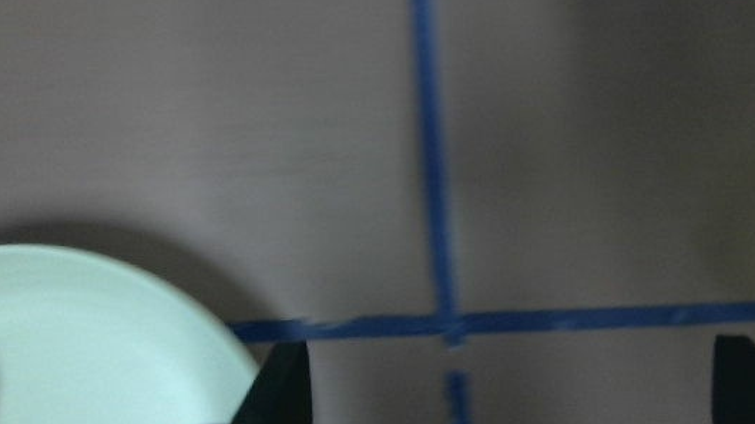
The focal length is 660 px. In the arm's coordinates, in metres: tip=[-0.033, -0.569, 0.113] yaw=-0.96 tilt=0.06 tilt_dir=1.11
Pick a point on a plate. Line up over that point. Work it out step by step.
Plate: at (114, 366)
Where the gripper would land: (495, 235)
Error right in the image ≈ -0.160 m
Error up in the image ≈ -0.048 m
Image right, in the arm's axes = (cos(yaw), sin(yaw)) = (cos(-0.96), sin(-0.96)) = (0.574, -0.819)
Image up, in the arm's axes = (-sin(yaw), cos(yaw)) = (0.819, 0.574)
Move = error right × image right + error up × image up = -0.160 × (0.574, -0.819) + (-0.048) × (0.819, 0.574) = (-0.131, 0.103) m
Target = tip + move = (-0.033, -0.569) + (-0.131, 0.103) = (-0.164, -0.466) m
Distance to move = √((-0.131)² + 0.103²) = 0.167 m
Lined up to begin with (within 0.02 m)? 0.167 ≥ 0.02, so no
